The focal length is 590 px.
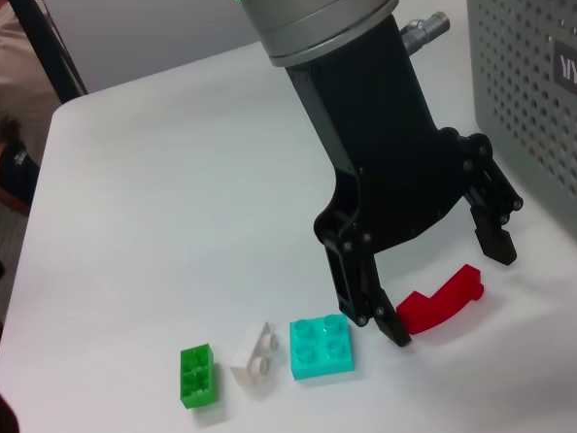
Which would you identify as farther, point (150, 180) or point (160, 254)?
point (150, 180)

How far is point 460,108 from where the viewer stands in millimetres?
470

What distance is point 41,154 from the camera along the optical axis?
139.3cm

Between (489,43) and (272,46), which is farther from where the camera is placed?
(489,43)

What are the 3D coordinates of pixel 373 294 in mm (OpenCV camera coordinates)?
(39, 36, 269)

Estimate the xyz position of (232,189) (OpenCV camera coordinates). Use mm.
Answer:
(-43, -21, 458)

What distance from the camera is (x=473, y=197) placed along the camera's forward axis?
0.287 metres

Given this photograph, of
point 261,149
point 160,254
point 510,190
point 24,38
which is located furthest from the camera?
point 24,38

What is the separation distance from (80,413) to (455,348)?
0.665 feet

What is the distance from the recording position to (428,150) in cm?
24.3

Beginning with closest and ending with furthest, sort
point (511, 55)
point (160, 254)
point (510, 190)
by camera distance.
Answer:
1. point (510, 190)
2. point (511, 55)
3. point (160, 254)

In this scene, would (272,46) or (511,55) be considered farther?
(511,55)

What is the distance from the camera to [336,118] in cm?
22.6

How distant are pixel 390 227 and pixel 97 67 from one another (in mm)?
645

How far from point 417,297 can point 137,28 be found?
58.1 centimetres

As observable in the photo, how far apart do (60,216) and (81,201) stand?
2.0 centimetres

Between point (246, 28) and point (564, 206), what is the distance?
538 mm

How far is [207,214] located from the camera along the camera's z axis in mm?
440

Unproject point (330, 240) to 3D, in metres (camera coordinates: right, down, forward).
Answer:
(0.018, 0.010, 0.257)

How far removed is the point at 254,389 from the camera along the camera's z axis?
30.8 centimetres

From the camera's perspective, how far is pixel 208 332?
34.7 centimetres

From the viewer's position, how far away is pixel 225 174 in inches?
18.80

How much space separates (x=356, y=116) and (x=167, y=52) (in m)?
0.600
